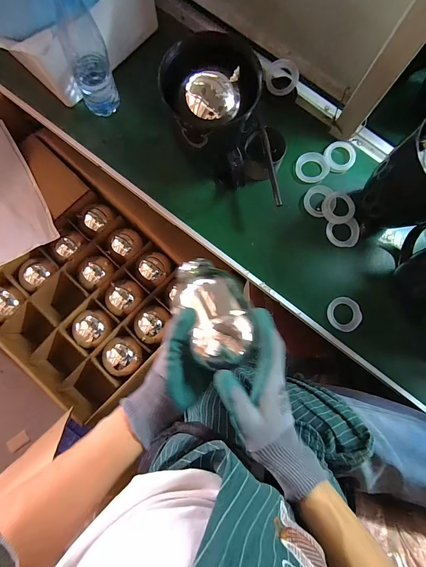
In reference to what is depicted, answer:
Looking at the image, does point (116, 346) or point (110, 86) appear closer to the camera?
point (110, 86)

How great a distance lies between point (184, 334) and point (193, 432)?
16.7 centimetres

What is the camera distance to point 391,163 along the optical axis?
1.449 ft

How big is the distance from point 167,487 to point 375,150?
0.66 metres

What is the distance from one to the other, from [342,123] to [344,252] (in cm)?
23.6

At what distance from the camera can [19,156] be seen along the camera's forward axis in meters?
0.74

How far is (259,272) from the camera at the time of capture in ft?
1.75

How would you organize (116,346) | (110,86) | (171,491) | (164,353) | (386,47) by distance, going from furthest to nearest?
(116,346), (110,86), (386,47), (164,353), (171,491)

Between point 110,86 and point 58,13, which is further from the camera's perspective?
point 110,86

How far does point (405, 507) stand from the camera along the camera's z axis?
0.45 m

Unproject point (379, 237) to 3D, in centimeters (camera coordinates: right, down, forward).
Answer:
(31.5, -8.8, 53.6)

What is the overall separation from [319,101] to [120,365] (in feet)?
2.44

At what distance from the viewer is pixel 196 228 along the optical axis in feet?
1.86

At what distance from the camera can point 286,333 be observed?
21.64 inches

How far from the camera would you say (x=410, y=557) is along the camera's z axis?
0.39 m

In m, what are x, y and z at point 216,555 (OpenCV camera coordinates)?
(0.002, 0.153, 0.160)

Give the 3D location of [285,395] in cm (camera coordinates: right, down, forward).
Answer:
(8.8, 13.5, 34.3)

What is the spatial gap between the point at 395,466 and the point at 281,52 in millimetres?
714

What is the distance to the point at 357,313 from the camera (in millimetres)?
508

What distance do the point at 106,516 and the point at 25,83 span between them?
714 mm

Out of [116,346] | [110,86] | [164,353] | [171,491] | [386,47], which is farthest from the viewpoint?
[116,346]

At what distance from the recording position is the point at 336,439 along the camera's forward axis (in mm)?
386

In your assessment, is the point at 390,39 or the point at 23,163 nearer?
the point at 390,39
